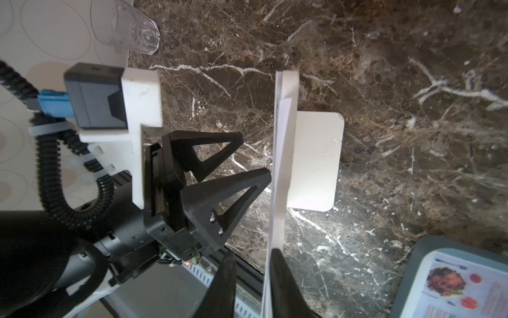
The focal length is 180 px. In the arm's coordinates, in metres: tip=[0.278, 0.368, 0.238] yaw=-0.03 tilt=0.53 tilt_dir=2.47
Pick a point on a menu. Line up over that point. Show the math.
Menu: pixel (463, 300)
Spot straight below the gripper: (311, 171)
Error right in the picture: about 0.202 m
Error up in the picture: about -0.147 m
Picture right, in the arm's axes = (cos(yaw), sin(yaw)) = (cos(-0.03), sin(-0.03)) = (1.000, -0.030)
Picture up, in the arm's axes = (-sin(yaw), cos(yaw)) = (0.030, 1.000)
Move = error right * picture right + error up * picture up = 0.202 * (1.000, -0.030) + (-0.147) * (0.030, 1.000) = (0.198, -0.153) m
New position = tip + move = (0.278, 0.368) + (0.198, -0.153) = (0.476, 0.215) m
Length of the move = sqrt(0.198^2 + (-0.153)^2) = 0.250 m
Lined up before moving (within 0.02 m)? 0.250 >= 0.02, so no
